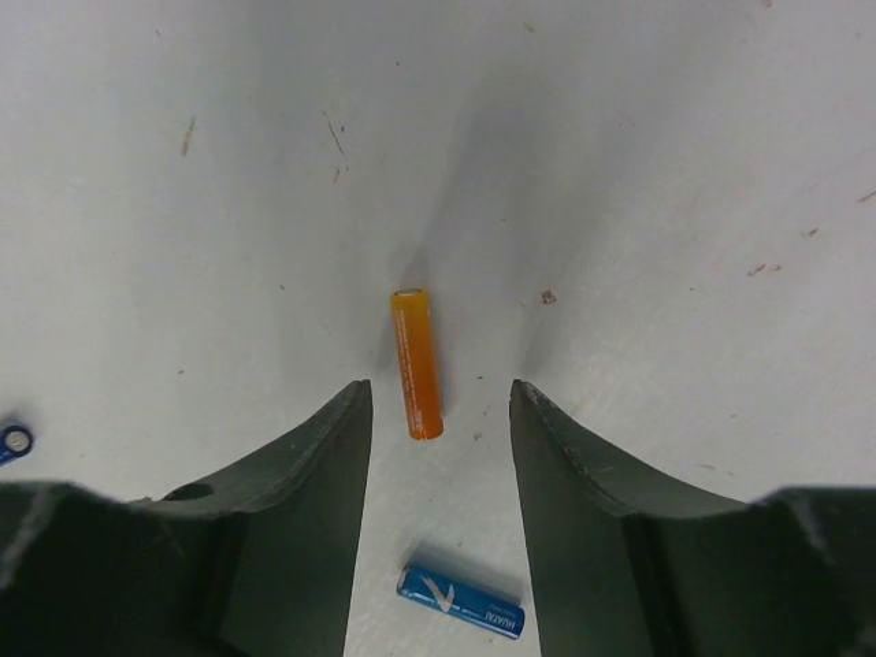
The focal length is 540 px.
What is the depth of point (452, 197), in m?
0.142
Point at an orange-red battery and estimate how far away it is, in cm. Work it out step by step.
Location: (418, 363)
Opposite edges: (407, 289), (427, 438)
Apparent size = √((427 - 407)² + (438 - 289)²) = 150 px
Physical size ≈ 4.3 cm
Distance = focal length × physical size / apparent size = 540 × 4.3 / 150 = 15.5 cm
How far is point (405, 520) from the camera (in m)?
0.173
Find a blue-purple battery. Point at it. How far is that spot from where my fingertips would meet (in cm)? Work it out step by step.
Where the fingertips would meet: pixel (439, 392), depth ≈ 14.9 cm
Blue-purple battery: pixel (427, 587), depth ≈ 17.2 cm
Forward = object depth - fingertip depth = 17.2 - 14.9 = 2.3 cm
Right of the fingertips ≈ -0.4 cm
Down from the fingertips ≈ 6.6 cm
Distance = √(forward² + right² + down²) = √(2.3² + (-0.4)² + 6.6²) = 7.0 cm
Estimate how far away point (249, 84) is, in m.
0.135
